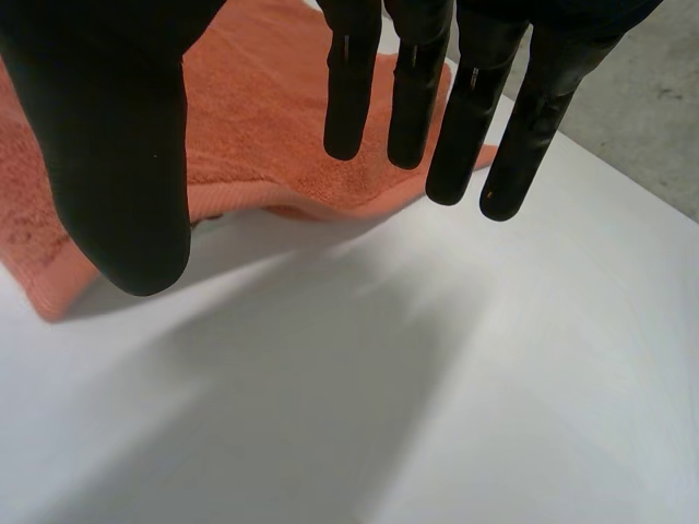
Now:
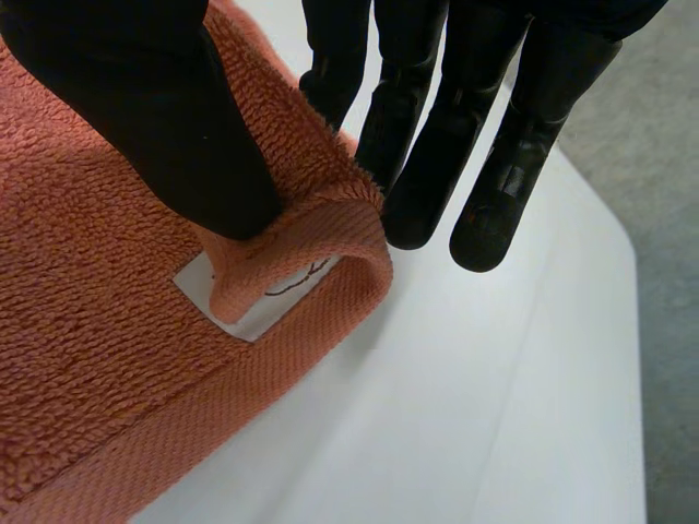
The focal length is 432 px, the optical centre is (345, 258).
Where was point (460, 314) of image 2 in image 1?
[630, 313]
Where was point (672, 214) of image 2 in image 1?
out of view
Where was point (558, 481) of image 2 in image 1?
out of view
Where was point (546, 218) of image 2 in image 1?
[669, 249]
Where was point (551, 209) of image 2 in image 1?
[669, 241]
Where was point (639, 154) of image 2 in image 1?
out of view
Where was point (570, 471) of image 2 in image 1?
out of view
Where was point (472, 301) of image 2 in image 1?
[635, 305]
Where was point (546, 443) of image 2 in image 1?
out of view
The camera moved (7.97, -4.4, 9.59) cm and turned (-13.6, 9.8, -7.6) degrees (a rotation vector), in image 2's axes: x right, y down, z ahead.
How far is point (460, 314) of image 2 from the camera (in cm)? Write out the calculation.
In image 1: (630, 313)
Lens distortion: small
Without the rotation = (630, 313) rotated by (13.6, -9.8, 7.6) degrees = (529, 239)
Shift in y = 239 - 314 = -75 px
Pixels from centre = 239 - 258 = -19 px
Depth = (focal length * move down - pixels from centre * move ahead) / shift = (432 * (-4.4) - (-19) * 9.59) / (-75) = (-1900.8 - (-182.21)) / (-75) = -1718.59 / (-75) = 22.9 cm
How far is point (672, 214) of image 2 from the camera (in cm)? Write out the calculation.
In image 1: out of view, so can't triangulate
Depth by eye ~ 51.1 cm
